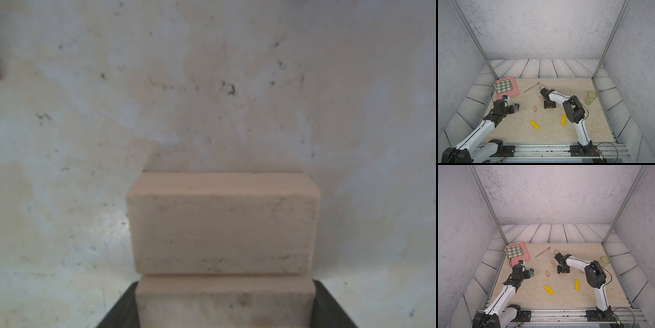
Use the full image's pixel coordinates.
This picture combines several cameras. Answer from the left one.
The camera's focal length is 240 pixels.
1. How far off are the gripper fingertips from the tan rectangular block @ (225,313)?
17 mm
